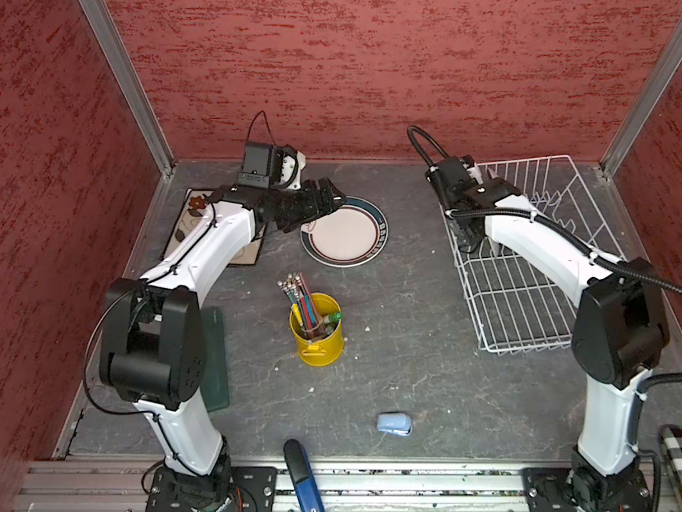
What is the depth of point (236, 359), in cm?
90.1
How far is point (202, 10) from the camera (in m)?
0.954
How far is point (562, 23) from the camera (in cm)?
97.9
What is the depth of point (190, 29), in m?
0.986
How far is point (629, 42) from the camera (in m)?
1.014
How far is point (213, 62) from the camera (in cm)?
104.7
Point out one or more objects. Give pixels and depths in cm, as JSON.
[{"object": "square floral plate", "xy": [250, 253], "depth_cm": 102.5}, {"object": "blue black stapler", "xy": [293, 449], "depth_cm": 74.6}, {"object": "green rectangular block", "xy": [214, 396], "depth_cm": 83.9}, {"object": "yellow pencil cup", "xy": [318, 341], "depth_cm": 80.3}, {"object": "coloured pencils bundle", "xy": [299, 293], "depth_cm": 80.4}]
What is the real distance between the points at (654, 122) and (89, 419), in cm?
135.7
